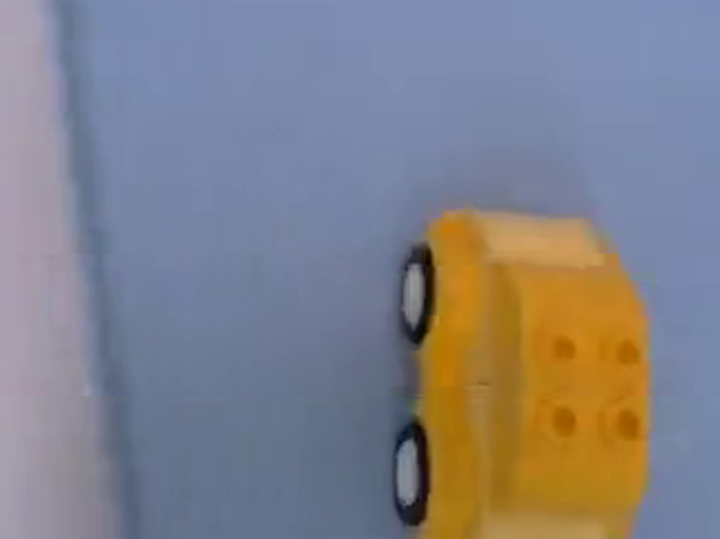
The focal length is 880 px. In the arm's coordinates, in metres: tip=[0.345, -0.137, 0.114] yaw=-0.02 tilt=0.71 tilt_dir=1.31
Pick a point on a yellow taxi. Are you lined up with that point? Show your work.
Yellow taxi: pixel (569, 395)
Going straight down, the gripper lands at: (233, 447)
Offset right in the image ≈ 0.072 m
Offset up in the image ≈ 0.012 m
Image right, in the arm's axes = (cos(yaw), sin(yaw)) = (cos(-0.02), sin(-0.02)) = (1.000, -0.020)
Image up, in the arm's axes = (-sin(yaw), cos(yaw)) = (0.020, 1.000)
Move = offset right × image right + offset up × image up = 0.072 × (1.000, -0.020) + 0.012 × (0.020, 1.000) = (0.072, 0.011) m
Goal = tip + move = (0.345, -0.137) + (0.072, 0.011) = (0.417, -0.126) m
Distance to move = √(0.072² + 0.011²) = 0.073 m
Lined up (within 0.02 m)? 0.073 ≥ 0.02, so no
